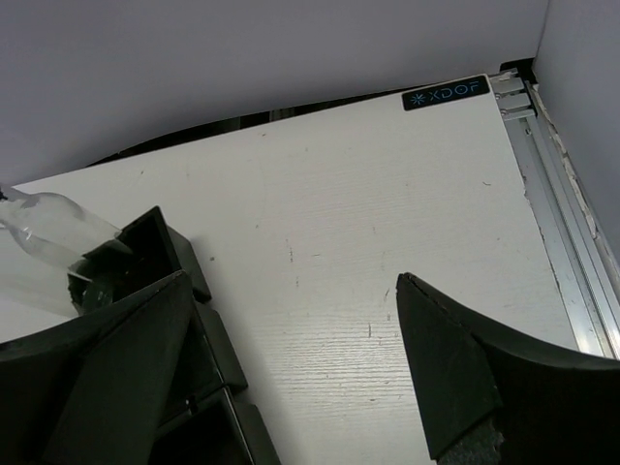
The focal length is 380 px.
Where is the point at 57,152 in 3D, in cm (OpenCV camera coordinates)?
(-45.7, -15.5, 67.9)

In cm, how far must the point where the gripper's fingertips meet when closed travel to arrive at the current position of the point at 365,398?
27.5

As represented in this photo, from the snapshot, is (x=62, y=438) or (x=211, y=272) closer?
(x=62, y=438)

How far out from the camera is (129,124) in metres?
0.64

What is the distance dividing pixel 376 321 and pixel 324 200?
0.561 feet

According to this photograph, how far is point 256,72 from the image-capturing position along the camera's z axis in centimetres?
54.4

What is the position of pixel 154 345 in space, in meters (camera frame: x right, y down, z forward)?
(-0.047, 0.032, 0.114)

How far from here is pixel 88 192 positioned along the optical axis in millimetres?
643

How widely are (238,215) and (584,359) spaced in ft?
1.58

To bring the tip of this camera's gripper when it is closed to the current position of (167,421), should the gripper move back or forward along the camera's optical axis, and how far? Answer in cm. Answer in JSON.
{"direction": "forward", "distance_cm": 19.5}

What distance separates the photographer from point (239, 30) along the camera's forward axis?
1.593ft

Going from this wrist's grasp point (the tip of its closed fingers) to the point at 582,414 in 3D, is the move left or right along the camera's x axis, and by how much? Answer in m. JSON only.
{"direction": "right", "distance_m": 0.044}

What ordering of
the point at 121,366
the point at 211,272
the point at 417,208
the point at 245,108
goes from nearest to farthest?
the point at 121,366 < the point at 417,208 < the point at 211,272 < the point at 245,108

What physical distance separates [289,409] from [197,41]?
18.55 inches

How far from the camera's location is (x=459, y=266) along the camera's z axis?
0.40 m

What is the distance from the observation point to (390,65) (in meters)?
0.52

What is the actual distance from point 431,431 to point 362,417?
0.29 meters

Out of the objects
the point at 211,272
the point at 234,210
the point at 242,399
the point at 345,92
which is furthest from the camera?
the point at 345,92

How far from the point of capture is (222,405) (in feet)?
1.10

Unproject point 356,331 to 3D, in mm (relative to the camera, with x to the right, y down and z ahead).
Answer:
(50, 100, 407)

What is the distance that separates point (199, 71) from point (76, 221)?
0.29m

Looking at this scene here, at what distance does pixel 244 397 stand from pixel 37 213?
0.901 ft

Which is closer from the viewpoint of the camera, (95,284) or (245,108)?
(95,284)

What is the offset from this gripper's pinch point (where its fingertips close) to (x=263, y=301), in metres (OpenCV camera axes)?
(-0.050, 0.060, 0.307)

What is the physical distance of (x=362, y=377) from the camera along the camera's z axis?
385mm

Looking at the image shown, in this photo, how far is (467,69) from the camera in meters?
0.51
